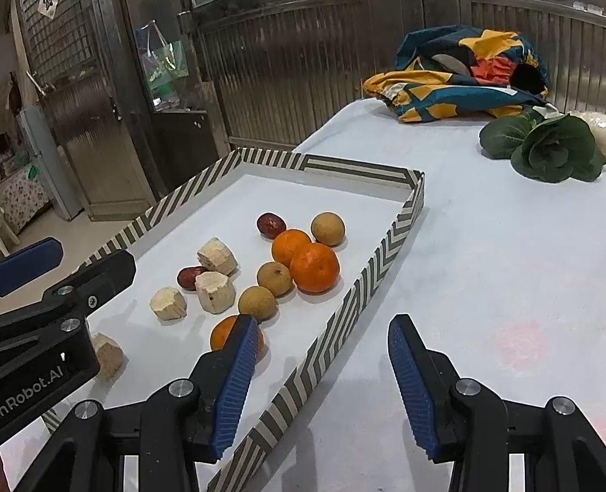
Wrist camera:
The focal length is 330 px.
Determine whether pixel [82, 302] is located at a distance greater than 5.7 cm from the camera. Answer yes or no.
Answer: yes
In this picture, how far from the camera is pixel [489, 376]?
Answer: 16.1 cm
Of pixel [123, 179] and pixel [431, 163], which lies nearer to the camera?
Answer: pixel [431, 163]
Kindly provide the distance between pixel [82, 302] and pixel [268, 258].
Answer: 17.6 cm
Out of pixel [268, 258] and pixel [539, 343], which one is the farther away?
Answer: pixel [268, 258]
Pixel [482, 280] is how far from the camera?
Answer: 21.7 cm
